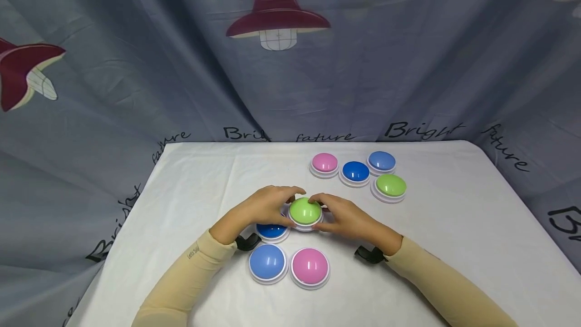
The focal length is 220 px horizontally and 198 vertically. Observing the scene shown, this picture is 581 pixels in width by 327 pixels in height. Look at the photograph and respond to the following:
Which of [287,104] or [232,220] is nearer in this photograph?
[232,220]

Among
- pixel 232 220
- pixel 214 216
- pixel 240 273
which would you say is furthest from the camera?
pixel 214 216

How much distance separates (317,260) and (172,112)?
0.590 m

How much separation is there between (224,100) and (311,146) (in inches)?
12.04

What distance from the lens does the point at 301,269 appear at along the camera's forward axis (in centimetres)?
44.9

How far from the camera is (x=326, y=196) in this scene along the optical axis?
18.04 inches

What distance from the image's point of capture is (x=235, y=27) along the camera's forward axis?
420 mm

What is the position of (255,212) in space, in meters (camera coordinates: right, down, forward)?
(-0.056, 0.105, 0.420)

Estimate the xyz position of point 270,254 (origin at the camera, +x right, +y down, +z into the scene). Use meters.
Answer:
(-0.029, 0.221, 0.472)

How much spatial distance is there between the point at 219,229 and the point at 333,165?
0.366 metres

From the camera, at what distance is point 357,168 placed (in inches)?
24.25

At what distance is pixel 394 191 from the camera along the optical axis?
555 millimetres

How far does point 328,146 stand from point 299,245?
35.4 centimetres

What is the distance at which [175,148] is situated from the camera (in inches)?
28.42

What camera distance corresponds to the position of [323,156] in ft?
2.097

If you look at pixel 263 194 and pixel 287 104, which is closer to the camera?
pixel 263 194

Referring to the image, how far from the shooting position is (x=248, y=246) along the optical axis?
443mm

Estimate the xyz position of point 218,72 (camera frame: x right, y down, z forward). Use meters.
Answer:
(-0.153, -0.235, 0.502)

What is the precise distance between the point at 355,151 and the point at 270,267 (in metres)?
0.433

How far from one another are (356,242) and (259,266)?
213 mm

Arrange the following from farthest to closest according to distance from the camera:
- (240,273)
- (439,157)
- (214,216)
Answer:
(439,157) → (214,216) → (240,273)

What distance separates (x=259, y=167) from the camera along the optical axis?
25.61 inches

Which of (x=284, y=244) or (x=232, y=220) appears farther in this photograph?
(x=284, y=244)
